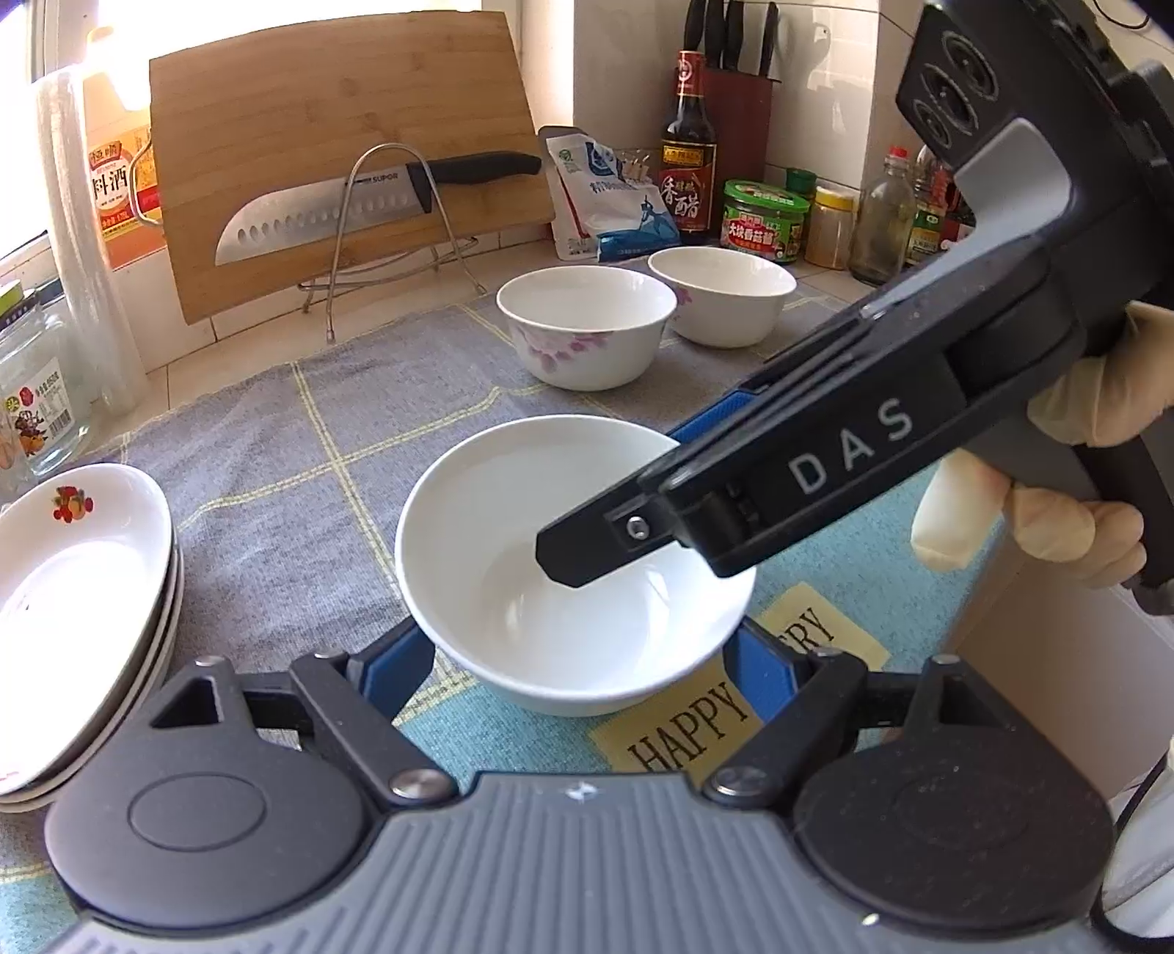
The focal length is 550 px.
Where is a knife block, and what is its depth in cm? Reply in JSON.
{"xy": [735, 97], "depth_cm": 52.2}
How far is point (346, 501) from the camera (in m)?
0.260
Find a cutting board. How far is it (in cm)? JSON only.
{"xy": [254, 114], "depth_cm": 30.4}
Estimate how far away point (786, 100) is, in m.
0.543
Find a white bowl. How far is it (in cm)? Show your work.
Position in the image: (588, 352)
Edges: (509, 328), (663, 328)
Size in pixels = 663 - 509 = 154 px
Physical size ~ 8.8 cm
Distance = focal length * physical size / size in pixels = 550 * 8.8 / 154 = 31.4 cm
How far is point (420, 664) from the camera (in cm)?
12.8
